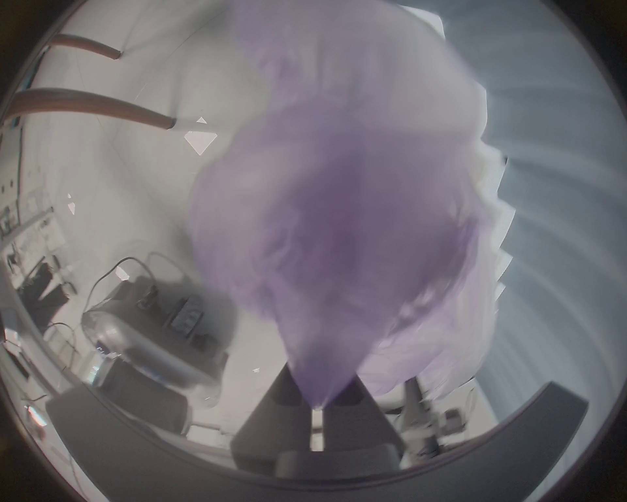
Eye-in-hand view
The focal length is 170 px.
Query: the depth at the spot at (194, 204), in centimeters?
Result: 30.9 cm
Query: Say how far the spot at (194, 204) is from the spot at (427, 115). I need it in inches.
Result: 21.3 in
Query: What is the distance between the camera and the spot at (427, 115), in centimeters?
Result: 26.0 cm
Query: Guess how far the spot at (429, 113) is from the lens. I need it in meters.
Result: 0.257 m
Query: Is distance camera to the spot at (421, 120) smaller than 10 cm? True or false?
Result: false
